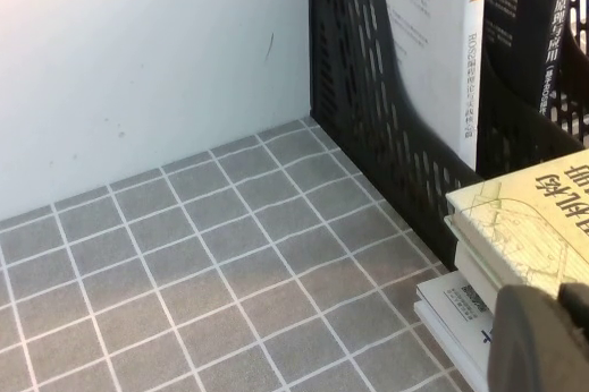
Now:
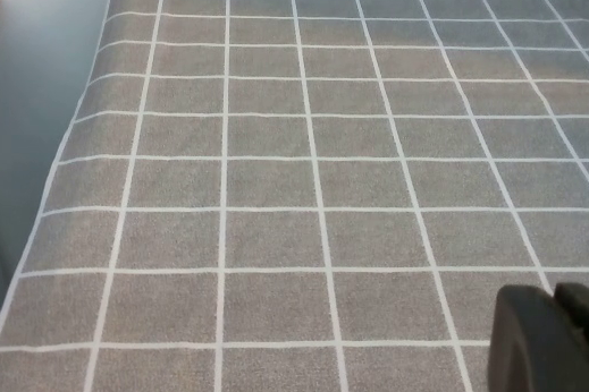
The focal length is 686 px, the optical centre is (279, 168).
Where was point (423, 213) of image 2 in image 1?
out of view
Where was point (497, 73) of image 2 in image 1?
[208, 303]
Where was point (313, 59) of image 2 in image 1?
[40, 355]
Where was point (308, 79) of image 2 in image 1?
[40, 386]
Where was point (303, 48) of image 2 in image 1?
[28, 343]
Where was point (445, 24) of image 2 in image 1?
[155, 256]
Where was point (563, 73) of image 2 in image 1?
[261, 280]
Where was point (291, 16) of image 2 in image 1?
[8, 302]
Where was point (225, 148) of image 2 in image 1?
out of view
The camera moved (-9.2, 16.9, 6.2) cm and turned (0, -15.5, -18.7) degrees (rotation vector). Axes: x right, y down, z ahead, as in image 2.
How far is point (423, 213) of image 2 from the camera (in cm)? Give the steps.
Same point in image 1: out of view, so can't triangulate
Estimated depth ~ 36.0 cm
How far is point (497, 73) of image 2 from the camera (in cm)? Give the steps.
Same point in image 1: (208, 303)
Lens distortion: small
With the camera's turn undone = (208, 303) rotated by (0, 15.5, 18.7) degrees = (352, 303)
Disparity in y = 303 - 73 = 230 px
Pixels from centre = 303 - 168 = 135 px
Depth = (focal length * move down - pixels from centre * move ahead) / disparity = (686 * 16.9 - 135 * 6.2) / 230 = (11593.4 - 837) / 230 = 10756.4 / 230 = 46.8 cm
